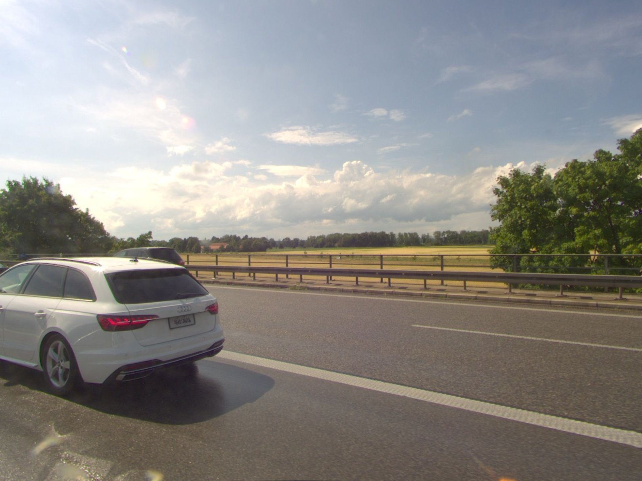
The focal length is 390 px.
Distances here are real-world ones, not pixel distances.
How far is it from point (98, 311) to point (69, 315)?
1.32 ft

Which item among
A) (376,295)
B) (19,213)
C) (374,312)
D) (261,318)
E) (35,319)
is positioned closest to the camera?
(35,319)

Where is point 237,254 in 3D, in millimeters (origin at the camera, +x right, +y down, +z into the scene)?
(-4296, 687, 19999)

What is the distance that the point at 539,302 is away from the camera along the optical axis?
1141 cm

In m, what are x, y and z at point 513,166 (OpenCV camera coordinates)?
(8.79, -3.26, 18.72)

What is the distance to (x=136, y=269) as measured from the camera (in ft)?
13.5

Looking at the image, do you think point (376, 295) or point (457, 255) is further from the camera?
point (457, 255)

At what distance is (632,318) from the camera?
29.9 feet

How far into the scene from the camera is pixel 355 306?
1068cm

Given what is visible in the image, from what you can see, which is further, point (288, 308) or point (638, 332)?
point (288, 308)

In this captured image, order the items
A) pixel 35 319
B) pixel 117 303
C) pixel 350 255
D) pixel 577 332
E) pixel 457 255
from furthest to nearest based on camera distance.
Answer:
pixel 350 255
pixel 457 255
pixel 577 332
pixel 35 319
pixel 117 303

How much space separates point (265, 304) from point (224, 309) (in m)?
6.42

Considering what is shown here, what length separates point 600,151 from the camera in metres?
18.1

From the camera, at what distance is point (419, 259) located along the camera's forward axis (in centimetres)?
1508

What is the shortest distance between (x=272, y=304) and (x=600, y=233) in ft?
44.0

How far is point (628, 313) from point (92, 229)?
47.4 metres

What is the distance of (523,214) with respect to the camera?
60.2 feet

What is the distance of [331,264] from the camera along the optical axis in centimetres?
1708

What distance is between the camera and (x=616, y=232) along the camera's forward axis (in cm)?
1760

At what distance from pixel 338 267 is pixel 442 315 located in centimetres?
787

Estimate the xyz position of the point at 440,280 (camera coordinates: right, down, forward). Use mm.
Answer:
(3953, 1295, 13381)

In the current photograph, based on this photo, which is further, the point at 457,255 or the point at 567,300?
the point at 457,255

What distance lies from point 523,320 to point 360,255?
324 inches
